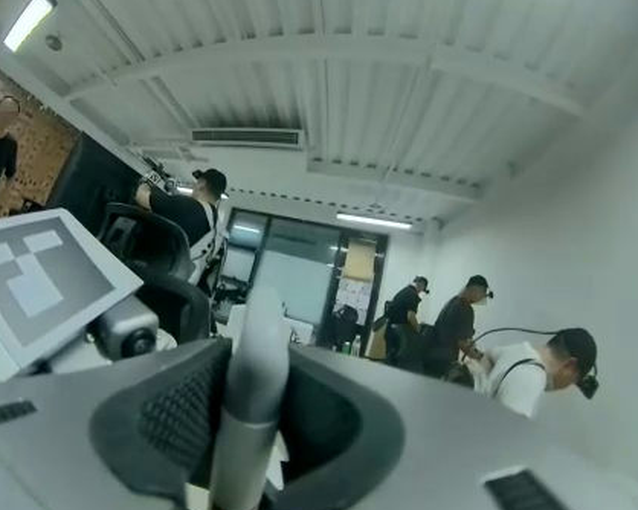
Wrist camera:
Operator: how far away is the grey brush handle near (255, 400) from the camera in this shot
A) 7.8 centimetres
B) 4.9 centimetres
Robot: A) 7.8 centimetres
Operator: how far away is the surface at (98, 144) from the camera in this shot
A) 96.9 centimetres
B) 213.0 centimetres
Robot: A) 96.9 centimetres
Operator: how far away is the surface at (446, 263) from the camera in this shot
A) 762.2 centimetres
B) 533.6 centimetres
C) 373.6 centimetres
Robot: C) 373.6 centimetres
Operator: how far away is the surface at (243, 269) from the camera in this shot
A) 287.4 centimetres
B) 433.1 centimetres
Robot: B) 433.1 centimetres
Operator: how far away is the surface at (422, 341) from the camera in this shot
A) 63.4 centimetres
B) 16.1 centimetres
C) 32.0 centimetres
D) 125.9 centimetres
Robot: D) 125.9 centimetres
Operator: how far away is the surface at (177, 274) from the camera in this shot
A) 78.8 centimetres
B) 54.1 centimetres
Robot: B) 54.1 centimetres
